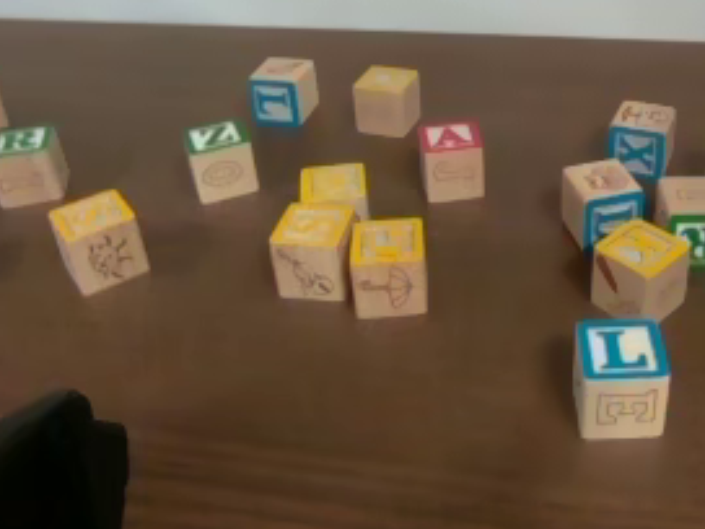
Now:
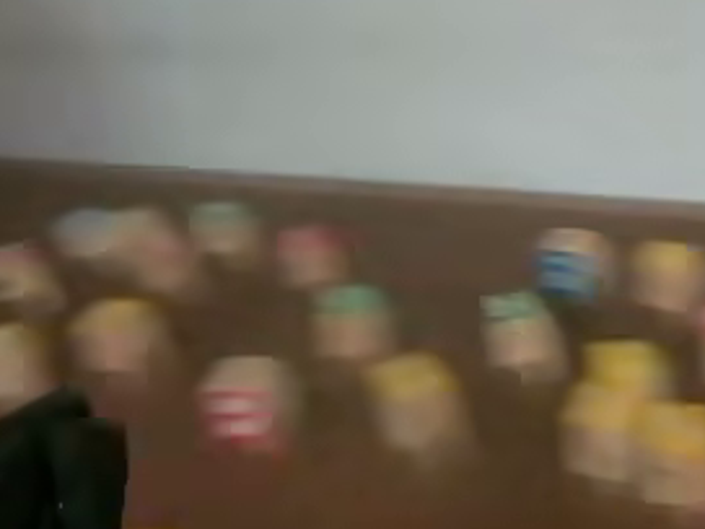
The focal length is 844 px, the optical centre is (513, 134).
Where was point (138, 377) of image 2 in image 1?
out of view
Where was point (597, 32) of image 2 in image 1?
out of view
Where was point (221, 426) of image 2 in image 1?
out of view
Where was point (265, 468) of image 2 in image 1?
out of view
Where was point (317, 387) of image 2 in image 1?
out of view
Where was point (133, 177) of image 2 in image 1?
out of view
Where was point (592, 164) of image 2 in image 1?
out of view
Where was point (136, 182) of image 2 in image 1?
out of view
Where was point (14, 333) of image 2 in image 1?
out of view
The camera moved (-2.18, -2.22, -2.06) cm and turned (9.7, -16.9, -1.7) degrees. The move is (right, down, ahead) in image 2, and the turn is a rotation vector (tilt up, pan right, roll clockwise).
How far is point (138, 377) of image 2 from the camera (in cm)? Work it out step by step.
Same point in image 1: out of view, so can't triangulate
Depth ≈ 50.2 cm
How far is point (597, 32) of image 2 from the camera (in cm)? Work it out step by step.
Same point in image 1: out of view, so can't triangulate
Depth ≈ 64.0 cm
